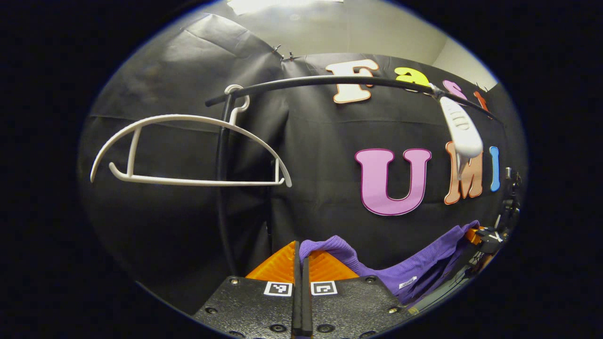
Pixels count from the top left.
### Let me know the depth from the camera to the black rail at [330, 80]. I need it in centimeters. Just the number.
18.1

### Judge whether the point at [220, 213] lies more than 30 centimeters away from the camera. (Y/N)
N.

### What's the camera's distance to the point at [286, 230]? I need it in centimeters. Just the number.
57.2

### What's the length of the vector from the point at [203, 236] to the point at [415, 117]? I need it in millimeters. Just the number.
859

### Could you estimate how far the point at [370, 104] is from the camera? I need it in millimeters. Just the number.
531

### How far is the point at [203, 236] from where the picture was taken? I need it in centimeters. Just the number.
28.4

